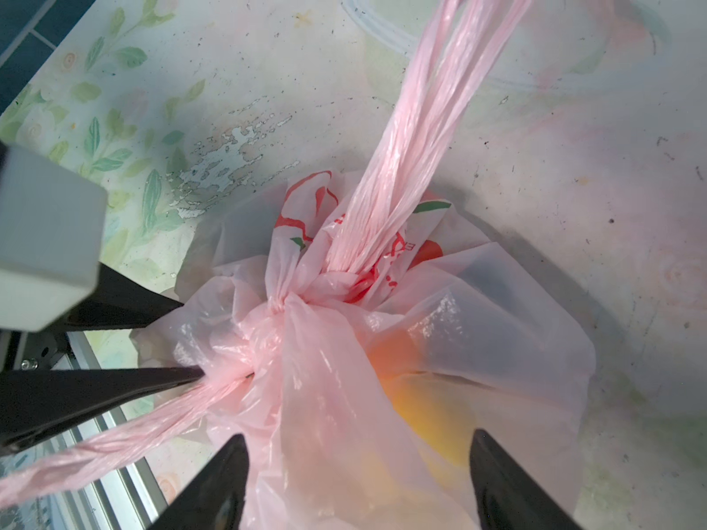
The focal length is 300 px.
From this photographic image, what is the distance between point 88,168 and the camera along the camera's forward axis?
35.3 centimetres

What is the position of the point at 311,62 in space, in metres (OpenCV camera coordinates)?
(-0.043, -0.191, 0.306)

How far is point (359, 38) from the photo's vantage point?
297mm

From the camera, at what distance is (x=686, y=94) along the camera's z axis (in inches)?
8.58

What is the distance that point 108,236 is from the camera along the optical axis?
1.066 ft

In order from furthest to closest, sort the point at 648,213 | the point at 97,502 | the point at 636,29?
the point at 97,502 > the point at 636,29 > the point at 648,213

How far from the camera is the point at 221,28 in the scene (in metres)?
0.345

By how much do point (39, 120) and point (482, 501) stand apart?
59.9cm

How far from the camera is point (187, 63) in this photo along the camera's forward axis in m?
0.347

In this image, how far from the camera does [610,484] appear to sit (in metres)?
0.183

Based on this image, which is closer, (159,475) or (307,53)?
(159,475)

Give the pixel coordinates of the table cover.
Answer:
(612, 160)

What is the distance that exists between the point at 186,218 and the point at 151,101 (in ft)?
0.511

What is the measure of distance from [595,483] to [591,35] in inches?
12.01

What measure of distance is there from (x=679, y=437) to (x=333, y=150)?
0.309 m

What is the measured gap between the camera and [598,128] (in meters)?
0.227

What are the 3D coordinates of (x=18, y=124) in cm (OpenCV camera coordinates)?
(-45.7, -17.8, 40.5)

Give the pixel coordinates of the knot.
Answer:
(290, 297)
